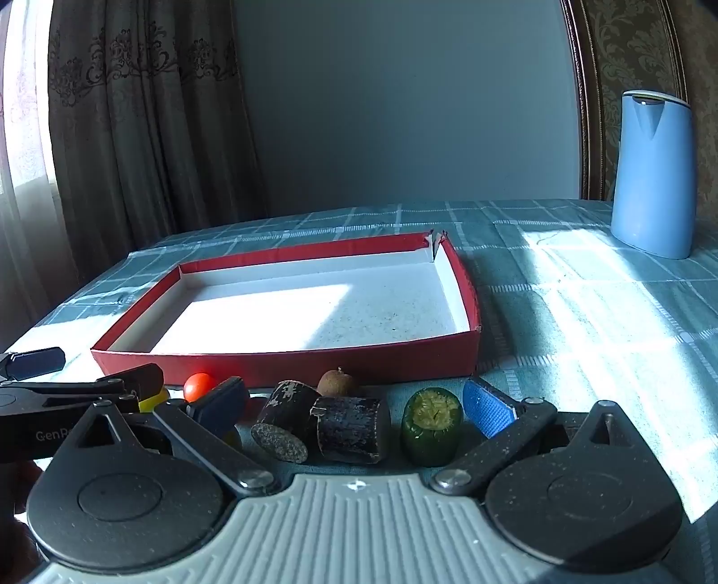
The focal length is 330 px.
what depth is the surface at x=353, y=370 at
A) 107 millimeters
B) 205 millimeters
B)
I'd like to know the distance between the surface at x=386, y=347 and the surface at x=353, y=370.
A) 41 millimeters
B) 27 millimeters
B)
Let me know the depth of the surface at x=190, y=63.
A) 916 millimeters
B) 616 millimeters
A)
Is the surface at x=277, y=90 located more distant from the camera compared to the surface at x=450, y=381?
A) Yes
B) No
A)
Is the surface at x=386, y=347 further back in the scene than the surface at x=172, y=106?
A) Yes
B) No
B)
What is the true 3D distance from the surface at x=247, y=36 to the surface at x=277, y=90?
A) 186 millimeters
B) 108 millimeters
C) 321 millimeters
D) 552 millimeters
C)
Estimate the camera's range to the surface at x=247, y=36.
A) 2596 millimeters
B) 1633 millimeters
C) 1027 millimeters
C)
